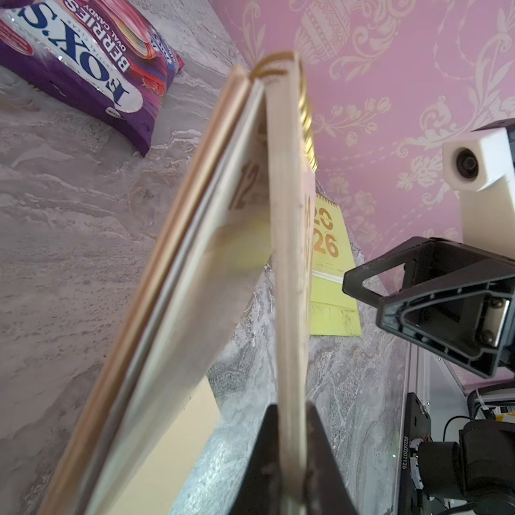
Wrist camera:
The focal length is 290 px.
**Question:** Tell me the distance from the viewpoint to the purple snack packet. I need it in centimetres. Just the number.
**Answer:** 22

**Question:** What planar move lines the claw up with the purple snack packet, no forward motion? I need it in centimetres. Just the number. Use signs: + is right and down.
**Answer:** -16, -12

